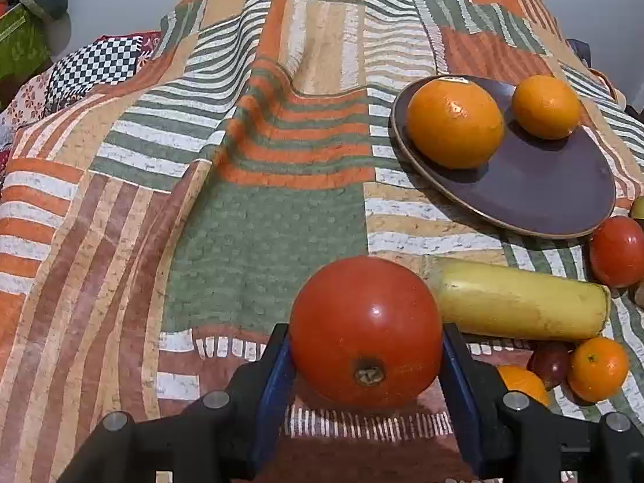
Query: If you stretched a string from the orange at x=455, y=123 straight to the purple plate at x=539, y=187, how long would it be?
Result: Approximately 9.2 cm.
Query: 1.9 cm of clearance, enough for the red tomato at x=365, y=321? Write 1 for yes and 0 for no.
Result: 0
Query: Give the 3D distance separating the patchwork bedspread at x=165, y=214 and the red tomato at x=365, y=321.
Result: Approximately 13.6 cm.
